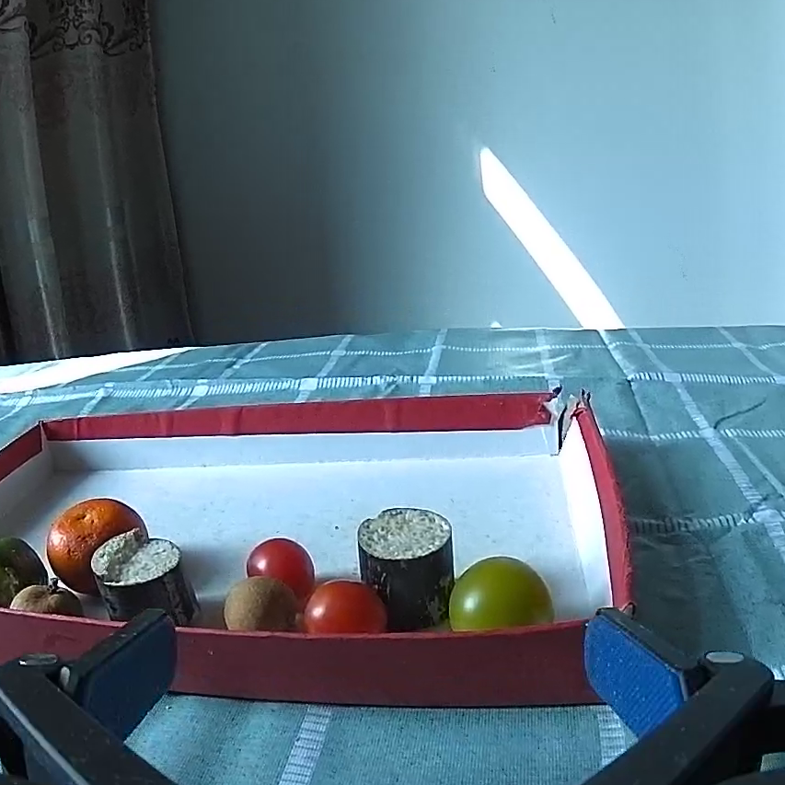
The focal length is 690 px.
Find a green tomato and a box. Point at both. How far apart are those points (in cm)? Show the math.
Green tomato: pixel (499, 594), depth ≈ 21.4 cm
Box: pixel (519, 468), depth ≈ 35.5 cm
Difference across the image ≈ 5.0 cm
Depth difference = 35.5 - 21.4 = 14.1 cm
Distance = √(difference across the image² + depth difference²) = √(5.0² + 14.1²) = 15.0 cm
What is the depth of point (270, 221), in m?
1.271
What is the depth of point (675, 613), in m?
0.236
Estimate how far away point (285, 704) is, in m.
0.215
